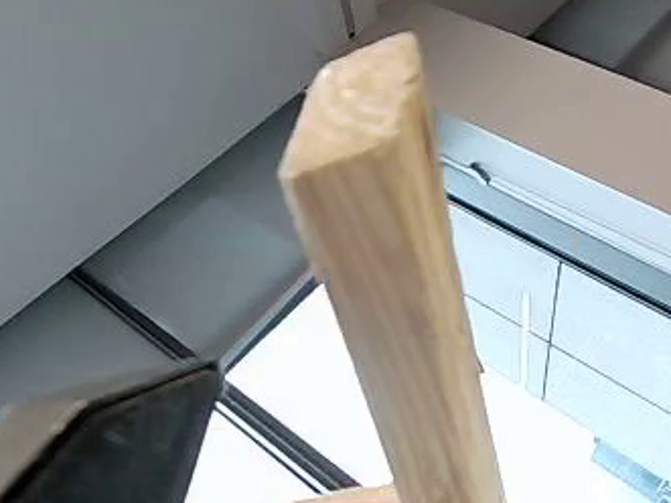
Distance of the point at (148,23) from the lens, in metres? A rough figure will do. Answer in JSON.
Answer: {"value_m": 1.87}
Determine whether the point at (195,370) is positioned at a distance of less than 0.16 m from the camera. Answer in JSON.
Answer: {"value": true}
